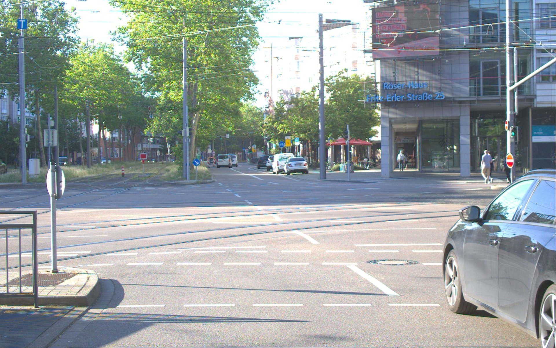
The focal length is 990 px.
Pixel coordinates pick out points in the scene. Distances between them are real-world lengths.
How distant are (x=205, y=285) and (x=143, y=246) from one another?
589 centimetres

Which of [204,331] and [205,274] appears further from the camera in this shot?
[205,274]

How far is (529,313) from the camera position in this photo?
7.42m

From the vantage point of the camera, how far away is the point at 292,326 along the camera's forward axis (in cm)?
912

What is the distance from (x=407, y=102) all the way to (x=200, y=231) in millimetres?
44716

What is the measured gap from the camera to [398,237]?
1867cm

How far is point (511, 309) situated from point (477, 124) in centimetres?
5573

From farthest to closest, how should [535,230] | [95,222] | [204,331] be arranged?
[95,222], [204,331], [535,230]

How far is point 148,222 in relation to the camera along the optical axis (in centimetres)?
2396

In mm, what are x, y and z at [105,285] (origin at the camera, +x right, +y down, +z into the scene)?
(-1939, 1301, 11297)

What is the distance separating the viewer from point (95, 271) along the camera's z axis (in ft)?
41.0

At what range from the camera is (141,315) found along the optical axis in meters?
9.77

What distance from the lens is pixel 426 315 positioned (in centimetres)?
965

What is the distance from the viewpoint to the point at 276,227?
21.6 m

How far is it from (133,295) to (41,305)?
130 cm

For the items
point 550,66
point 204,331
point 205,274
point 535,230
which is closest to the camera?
point 535,230

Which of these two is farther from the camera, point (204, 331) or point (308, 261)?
point (308, 261)

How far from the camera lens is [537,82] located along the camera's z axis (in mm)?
62428

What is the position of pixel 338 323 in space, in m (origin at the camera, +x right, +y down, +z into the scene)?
(0.58, 1.41, 9.22)

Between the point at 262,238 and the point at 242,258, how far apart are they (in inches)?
149

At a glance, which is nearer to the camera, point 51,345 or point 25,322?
point 51,345

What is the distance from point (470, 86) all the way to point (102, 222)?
1668 inches

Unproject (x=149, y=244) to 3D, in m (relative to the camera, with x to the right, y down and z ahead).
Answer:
(-2.31, 1.34, 18.15)
